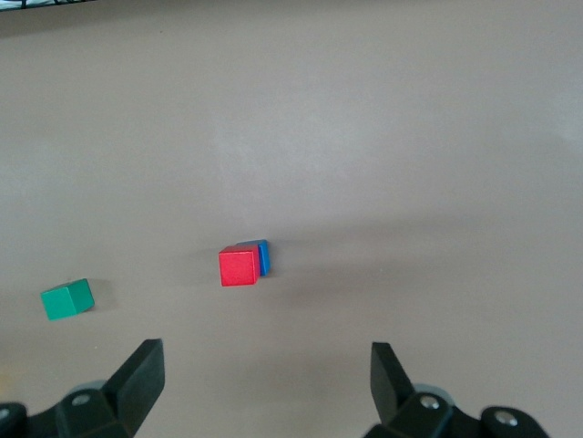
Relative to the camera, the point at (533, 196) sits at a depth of 55.5 cm.
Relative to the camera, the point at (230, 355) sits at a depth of 60.8 cm.
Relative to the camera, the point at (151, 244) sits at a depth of 59.4 cm.
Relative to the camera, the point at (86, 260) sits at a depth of 60.2 cm.
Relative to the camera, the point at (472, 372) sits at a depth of 59.0 cm.
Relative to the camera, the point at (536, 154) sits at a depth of 54.7 cm.
